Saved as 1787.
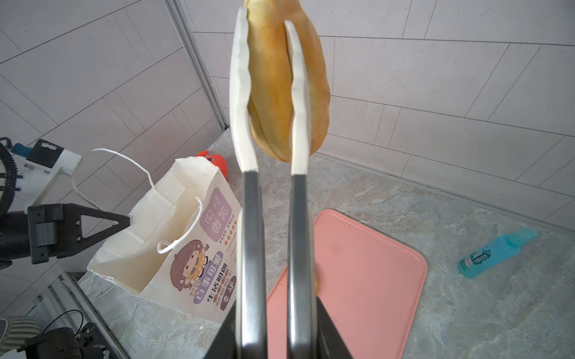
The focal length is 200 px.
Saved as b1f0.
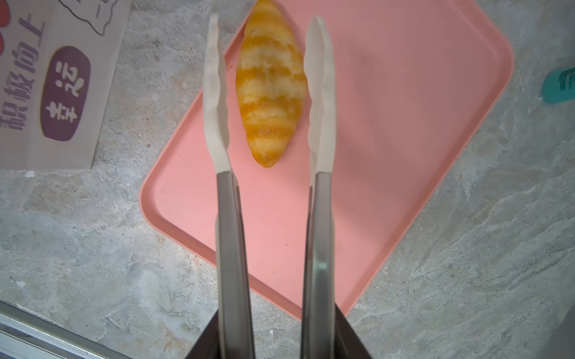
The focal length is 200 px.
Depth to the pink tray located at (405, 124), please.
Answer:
Looks like 23.5 centimetres.
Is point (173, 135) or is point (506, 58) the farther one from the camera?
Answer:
Point (506, 58) is further.
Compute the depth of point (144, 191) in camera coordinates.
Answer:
That's 20.6 centimetres.
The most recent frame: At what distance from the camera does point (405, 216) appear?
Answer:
Maybe 24.5 centimetres.
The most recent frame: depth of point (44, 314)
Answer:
Somewhere near 22.1 centimetres.
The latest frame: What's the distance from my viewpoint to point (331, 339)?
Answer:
Around 6.7 centimetres.
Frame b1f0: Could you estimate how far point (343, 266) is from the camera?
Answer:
Point (343, 266) sits about 24.9 centimetres away.
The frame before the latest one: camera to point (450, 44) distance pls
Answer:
I'd estimate 36.3 centimetres.
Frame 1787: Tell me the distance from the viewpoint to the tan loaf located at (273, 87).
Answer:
The camera is 9.7 centimetres from the tan loaf located at (273, 87).
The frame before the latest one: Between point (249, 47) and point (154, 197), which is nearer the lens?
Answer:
Point (249, 47) is the nearer one.
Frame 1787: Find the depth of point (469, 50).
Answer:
It's 35.6 centimetres away.
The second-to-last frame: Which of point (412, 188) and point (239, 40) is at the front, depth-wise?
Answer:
Closer: point (239, 40)
